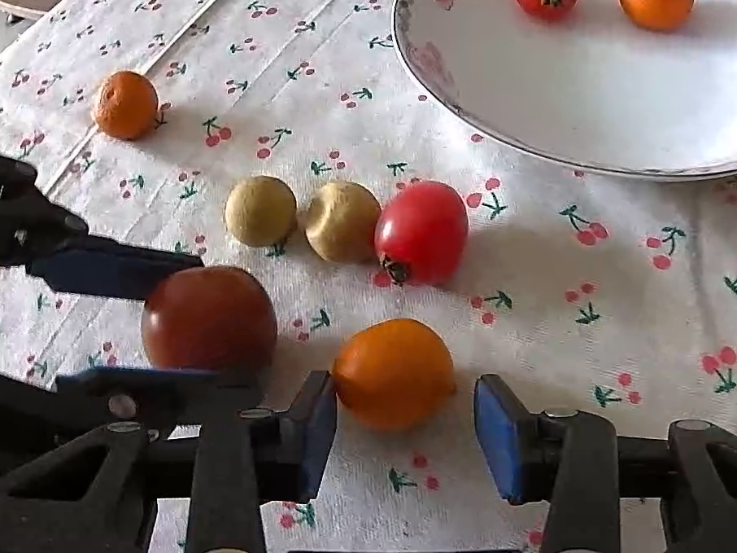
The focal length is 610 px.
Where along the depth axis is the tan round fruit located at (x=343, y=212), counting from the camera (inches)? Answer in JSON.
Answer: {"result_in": 7.7}
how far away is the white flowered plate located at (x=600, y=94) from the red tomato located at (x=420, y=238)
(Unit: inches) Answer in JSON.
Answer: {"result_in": 4.0}
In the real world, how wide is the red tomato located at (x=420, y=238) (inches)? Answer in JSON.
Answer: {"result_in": 1.1}
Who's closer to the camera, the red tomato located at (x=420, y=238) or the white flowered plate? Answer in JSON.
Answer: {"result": "red tomato"}
